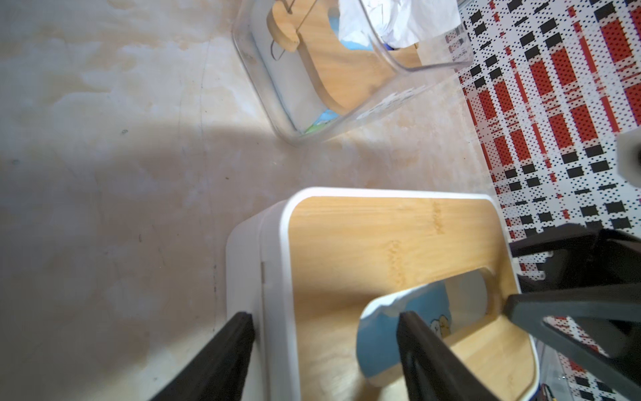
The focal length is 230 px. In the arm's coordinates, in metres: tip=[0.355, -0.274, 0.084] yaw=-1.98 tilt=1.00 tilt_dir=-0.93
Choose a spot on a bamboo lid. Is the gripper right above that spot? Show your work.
Bamboo lid: at (364, 236)
Going straight down, the gripper lands at: (324, 325)
Error right in the picture ≈ 0.014 m
Error up in the picture ≈ 0.036 m
Picture right, in the arm's axes = (cos(yaw), sin(yaw)) = (cos(-1.98), sin(-1.98)) = (-0.398, -0.917)
Picture up, in the arm's axes = (-sin(yaw), cos(yaw)) = (0.917, -0.398)
Move = error right × picture right + error up × picture up = 0.014 × (-0.398, -0.917) + 0.036 × (0.917, -0.398) = (0.027, -0.027) m
Target = tip + move = (0.355, -0.274) + (0.027, -0.027) = (0.382, -0.301) m
Length of the move = √(0.027² + (-0.027)²) = 0.038 m
Lined up (within 0.02 m)? 0.038 ≥ 0.02, so no
